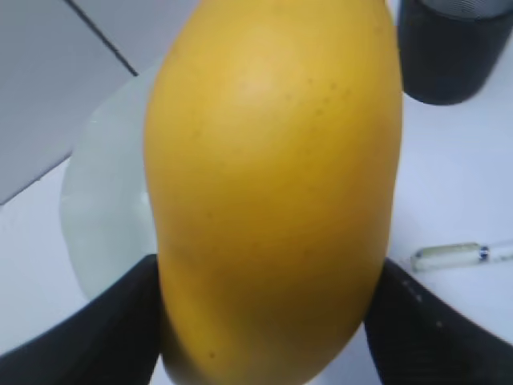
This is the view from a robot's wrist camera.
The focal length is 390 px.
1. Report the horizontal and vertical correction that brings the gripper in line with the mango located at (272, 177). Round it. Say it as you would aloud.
Right by zero inches / up by two inches.
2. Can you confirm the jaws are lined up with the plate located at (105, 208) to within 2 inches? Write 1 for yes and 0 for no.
0
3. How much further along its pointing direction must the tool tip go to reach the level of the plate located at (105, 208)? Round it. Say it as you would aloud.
Seven inches.
